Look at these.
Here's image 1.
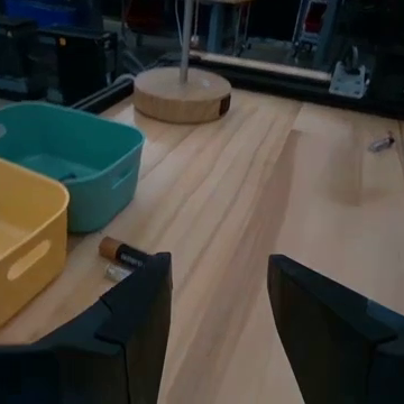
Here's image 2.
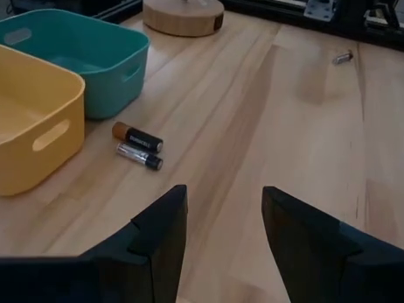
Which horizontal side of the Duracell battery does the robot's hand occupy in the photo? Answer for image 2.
right

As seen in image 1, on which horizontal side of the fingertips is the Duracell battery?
left

